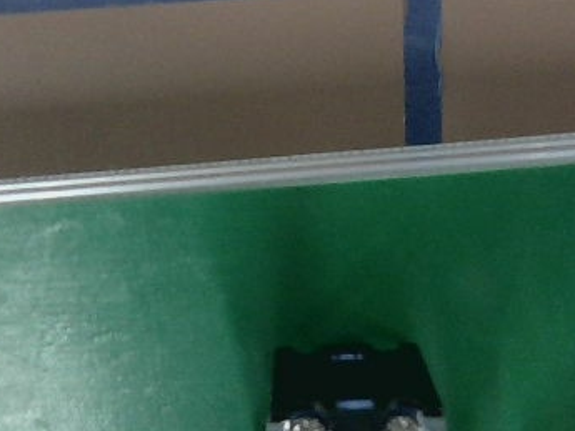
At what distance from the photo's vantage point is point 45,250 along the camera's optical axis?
156 millimetres

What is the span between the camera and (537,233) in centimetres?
15.4

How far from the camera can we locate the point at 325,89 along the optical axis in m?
0.216

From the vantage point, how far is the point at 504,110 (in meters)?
0.216

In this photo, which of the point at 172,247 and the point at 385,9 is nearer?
the point at 172,247

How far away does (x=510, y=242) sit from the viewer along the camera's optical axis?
15.4 centimetres

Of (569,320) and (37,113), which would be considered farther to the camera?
(37,113)

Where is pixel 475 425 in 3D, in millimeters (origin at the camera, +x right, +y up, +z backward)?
(40, -45, -162)

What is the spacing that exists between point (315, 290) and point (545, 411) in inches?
2.21

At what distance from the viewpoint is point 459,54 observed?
0.213 m

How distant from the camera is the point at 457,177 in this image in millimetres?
152

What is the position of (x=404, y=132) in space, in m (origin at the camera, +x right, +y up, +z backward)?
(0.032, 0.023, -0.217)

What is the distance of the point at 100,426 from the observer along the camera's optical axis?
16.3cm

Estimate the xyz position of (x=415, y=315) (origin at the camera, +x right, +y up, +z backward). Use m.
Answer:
(0.026, -0.021, -0.158)

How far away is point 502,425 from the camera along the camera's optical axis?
6.38 inches

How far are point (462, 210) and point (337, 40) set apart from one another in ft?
0.257

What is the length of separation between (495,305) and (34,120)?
0.446 feet

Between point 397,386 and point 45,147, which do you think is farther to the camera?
point 45,147

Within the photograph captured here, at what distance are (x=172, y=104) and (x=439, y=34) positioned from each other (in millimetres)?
74

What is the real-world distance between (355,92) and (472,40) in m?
0.034

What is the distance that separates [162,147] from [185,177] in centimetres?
6.6
